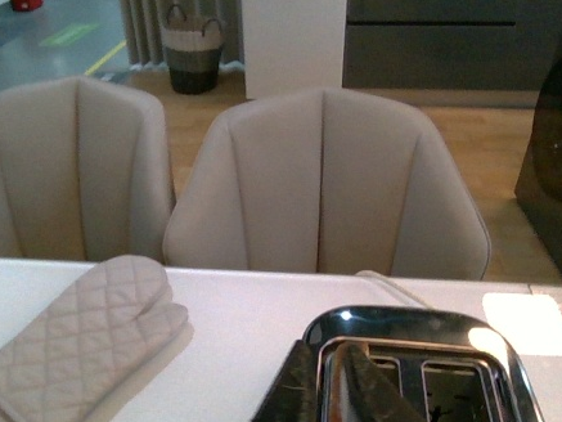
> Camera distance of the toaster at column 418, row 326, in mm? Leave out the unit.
364
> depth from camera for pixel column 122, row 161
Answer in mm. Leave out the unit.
877
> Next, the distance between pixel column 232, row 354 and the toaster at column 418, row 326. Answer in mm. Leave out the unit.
292
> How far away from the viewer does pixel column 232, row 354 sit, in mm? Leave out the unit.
594
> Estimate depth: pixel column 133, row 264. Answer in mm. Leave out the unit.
687
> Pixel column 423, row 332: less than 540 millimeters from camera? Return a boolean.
True
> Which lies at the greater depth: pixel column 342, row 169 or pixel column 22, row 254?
pixel column 22, row 254
